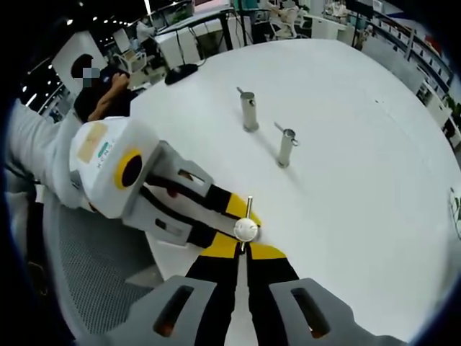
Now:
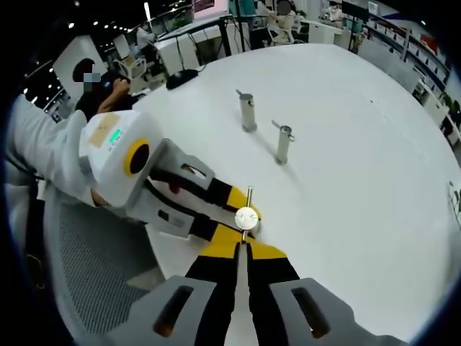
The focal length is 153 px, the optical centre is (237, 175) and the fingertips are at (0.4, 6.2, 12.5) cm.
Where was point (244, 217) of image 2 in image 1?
[243, 228]
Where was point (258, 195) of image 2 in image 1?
[258, 200]
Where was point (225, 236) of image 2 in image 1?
[225, 239]
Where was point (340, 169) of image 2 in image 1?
[343, 172]
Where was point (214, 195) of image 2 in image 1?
[212, 202]
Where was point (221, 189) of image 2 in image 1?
[220, 197]
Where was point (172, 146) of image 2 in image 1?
[169, 150]
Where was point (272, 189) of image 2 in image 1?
[273, 194]
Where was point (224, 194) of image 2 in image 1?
[223, 201]
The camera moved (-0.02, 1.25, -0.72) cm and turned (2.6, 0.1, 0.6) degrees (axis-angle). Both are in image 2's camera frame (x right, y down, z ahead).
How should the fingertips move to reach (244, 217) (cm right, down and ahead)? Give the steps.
In image 1: (243, 228)
Lens distortion: small
Corrected for the turn = (243, 228) rotated by (-2.6, -0.1, -0.6) degrees = (243, 236)
Shift in y = 236 − 217 = 19 px
Pixels from centre = 236 − 175 = 61 px
Depth = (focal length × move down − pixels from centre × move ahead) / shift = (153 × 1.25 − 61 × (-0.72)) / 19 = (191.25 − (-43.92)) / 19 = 235.17 / 19 = 12.4 cm
Right of the camera = (x − centre x) × depth / focal length = (244 − 237) × 12.4 / 153 = 0.6 cm
Down from the camera = (y − centre y) × depth / focal length = (217 − 175) × 12.4 / 153 = 3.4 cm
From the fingertips = (right, down, depth) − fingertips = (0.6, 3.4, 12.4) − (0.4, 6.2, 12.5) = (0.2, -2.8, -0.1) cm
Would closing now pinch that exact spot? no
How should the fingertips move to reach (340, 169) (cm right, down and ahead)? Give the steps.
In image 1: (343, 172)
Lens distortion: too large to triangulate
Depth ≈ 19.0 cm
Right of the camera ≈ 15.3 cm
Down from the camera ≈ -1.0 cm
From the fingertips = (right, down, depth) − fingertips = (15.3, -1.0, 19.0) − (0.4, 6.2, 12.5) = (14.9, -7.2, 6.5) cm
Would closing now pinch that exact spot? no
